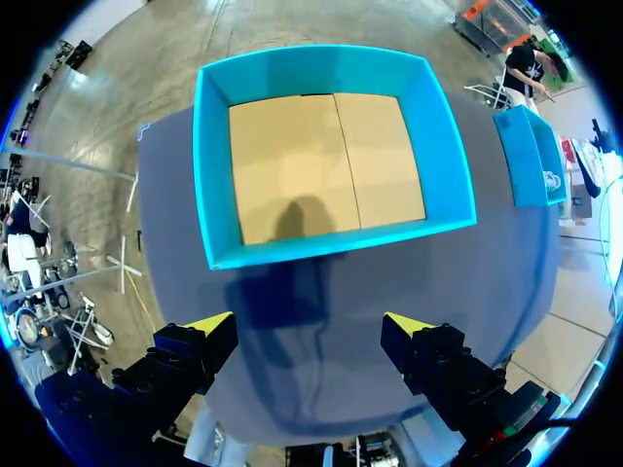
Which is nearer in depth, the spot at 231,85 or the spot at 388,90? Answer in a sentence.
The spot at 231,85 is nearer the lens.

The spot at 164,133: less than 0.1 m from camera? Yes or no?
No.

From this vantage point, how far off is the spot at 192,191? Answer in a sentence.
The camera is 0.342 m from the spot at 192,191.

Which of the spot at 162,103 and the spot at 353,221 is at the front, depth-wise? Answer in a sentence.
The nearer one is the spot at 353,221.

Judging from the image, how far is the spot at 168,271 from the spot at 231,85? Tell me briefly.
About 0.376 m, straight-line.

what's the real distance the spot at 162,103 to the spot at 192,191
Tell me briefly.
Roughly 1.485 m.

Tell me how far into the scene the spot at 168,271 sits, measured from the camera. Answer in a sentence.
The camera is 0.349 m from the spot at 168,271.

